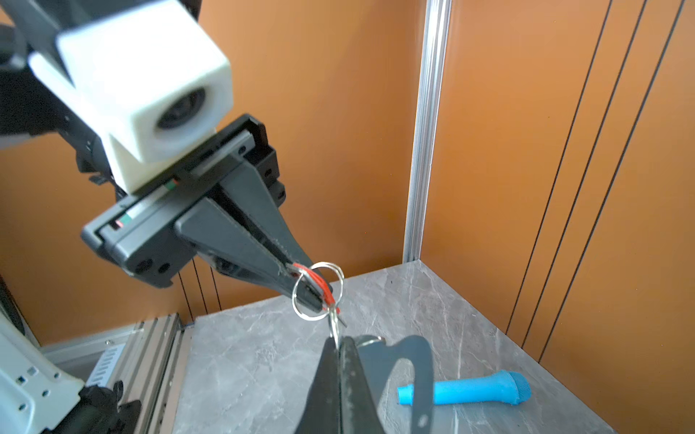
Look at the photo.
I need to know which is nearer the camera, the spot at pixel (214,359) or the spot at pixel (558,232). the spot at pixel (558,232)
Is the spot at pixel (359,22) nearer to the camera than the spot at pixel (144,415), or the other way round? the spot at pixel (144,415)
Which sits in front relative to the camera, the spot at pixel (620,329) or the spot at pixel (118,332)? the spot at pixel (620,329)
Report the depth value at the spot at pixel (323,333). 22.9 inches
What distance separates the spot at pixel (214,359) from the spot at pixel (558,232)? 28.7 inches
